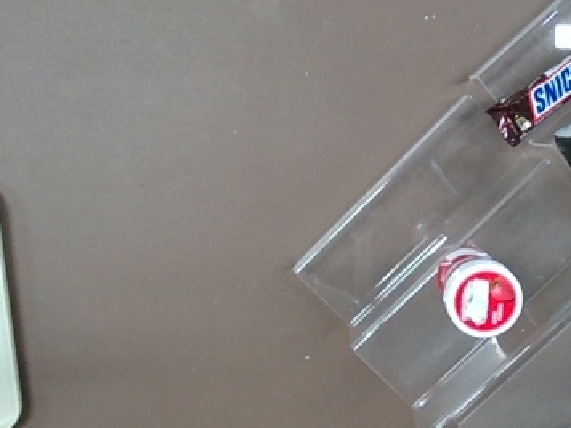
Which is further into the scene, the spot at pixel (x=448, y=53) or the spot at pixel (x=534, y=125)?
the spot at pixel (x=448, y=53)
How far does the spot at pixel (x=93, y=314) lie from the point of view of this shot?
63.5 centimeters
Distance of the spot at pixel (x=534, y=125) relative to the spot at pixel (x=262, y=21)?
25.6 centimeters
Give the 3D distance separating the spot at pixel (x=287, y=399) and the spot at pixel (x=93, y=314).
20.3 centimeters
In three-dimensional space, how far apart are the spot at pixel (x=530, y=63) and the spot at pixel (x=448, y=53)?
7.3 centimeters
I'd like the distance from the camera to the spot at pixel (x=287, y=399).
61.7 centimeters
